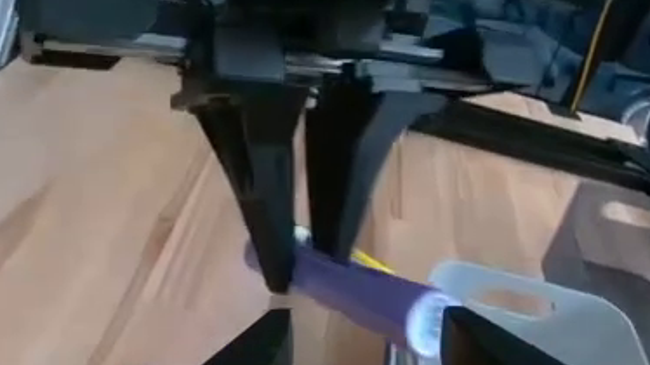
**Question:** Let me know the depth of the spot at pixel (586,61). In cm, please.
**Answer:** 248.3

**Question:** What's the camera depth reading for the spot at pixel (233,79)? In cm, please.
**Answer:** 17.3

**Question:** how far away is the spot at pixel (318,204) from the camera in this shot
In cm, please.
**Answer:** 20.9

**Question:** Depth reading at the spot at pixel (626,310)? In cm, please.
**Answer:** 49.0

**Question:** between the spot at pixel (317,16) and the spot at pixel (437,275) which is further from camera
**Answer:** spot at pixel (437,275)

